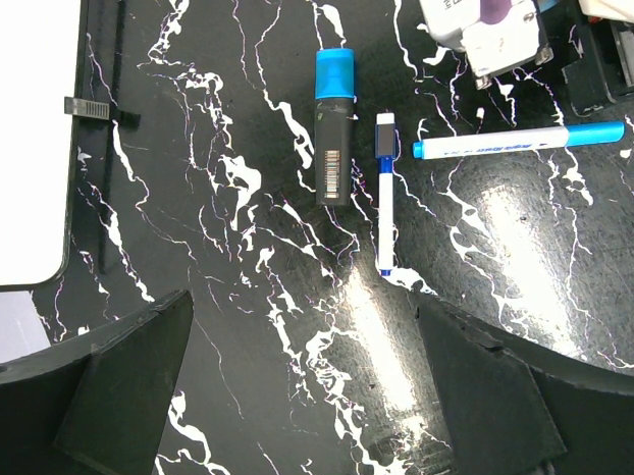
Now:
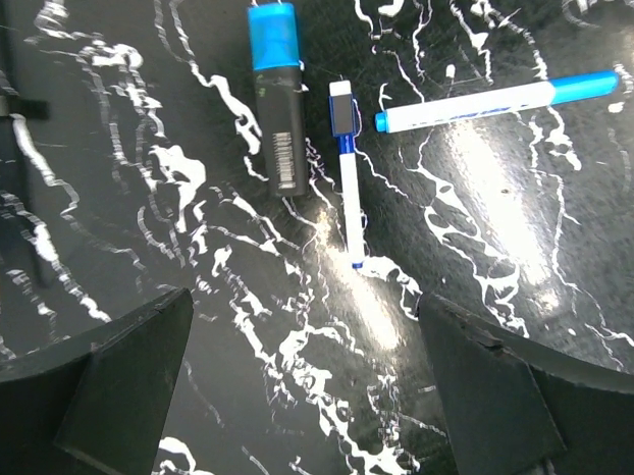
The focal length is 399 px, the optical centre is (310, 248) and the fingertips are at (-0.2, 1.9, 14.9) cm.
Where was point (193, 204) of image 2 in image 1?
[247, 207]
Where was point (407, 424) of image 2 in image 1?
[418, 436]
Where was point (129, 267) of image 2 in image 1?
[184, 257]
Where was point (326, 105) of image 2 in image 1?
[372, 132]
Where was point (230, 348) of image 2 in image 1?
[261, 341]
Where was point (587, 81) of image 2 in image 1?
[599, 128]
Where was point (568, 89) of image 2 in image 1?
[582, 133]
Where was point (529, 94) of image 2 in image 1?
[547, 135]
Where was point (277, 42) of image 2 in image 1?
[337, 78]
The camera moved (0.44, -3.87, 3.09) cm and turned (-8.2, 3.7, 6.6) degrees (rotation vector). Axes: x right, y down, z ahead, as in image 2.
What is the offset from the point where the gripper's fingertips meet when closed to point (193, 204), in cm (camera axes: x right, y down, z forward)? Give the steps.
In image 1: (247, 207)
Lens distortion: small
Without the rotation = (247, 207) rotated by (8.2, -3.7, -6.6) degrees = (211, 157)
Parallax in y = 157 - 204 = -47 px
Pixels from centre = 157 - 248 = -91 px
Depth = (focal length * move down - pixels from centre * move ahead) / parallax = (399 * (-3.87) - (-91) * 3.09) / (-47) = (-1544.13 - (-281.19)) / (-47) = -1262.94 / (-47) = 26.9 cm
Right of the camera = (x - centre x) * depth / focal length = (193 - 310) * 26.9 / 399 = -7.9 cm
Down from the camera = (y - centre y) * depth / focal length = (204 - 248) * 26.9 / 399 = -3.0 cm
From the fingertips = (right, down, depth) - fingertips = (-7.9, -3.0, 26.9) - (-0.2, 1.9, 14.9) = (-7.7, -4.9, 12.0) cm
Between the fingers? no
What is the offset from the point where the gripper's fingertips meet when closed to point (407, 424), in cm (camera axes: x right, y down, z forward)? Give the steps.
In image 1: (418, 436)
Lens distortion: small
Without the rotation = (418, 436) rotated by (8.2, -3.7, -6.6) degrees = (402, 357)
Parallax in y = 357 - 424 = -67 px
Pixels from centre = 357 - 248 = 109 px
Depth = (focal length * move down - pixels from centre * move ahead) / parallax = (399 * (-3.87) - 109 * 3.09) / (-67) = (-1544.13 - 336.81) / (-67) = -1880.94 / (-67) = 28.1 cm
Right of the camera = (x - centre x) * depth / focal length = (407 - 310) * 28.1 / 399 = 6.8 cm
Down from the camera = (y - centre y) * depth / focal length = (424 - 248) * 28.1 / 399 = 12.4 cm
From the fingertips = (right, down, depth) - fingertips = (6.8, 12.4, 28.1) - (-0.2, 1.9, 14.9) = (7.0, 10.5, 13.2) cm
Between the fingers? no
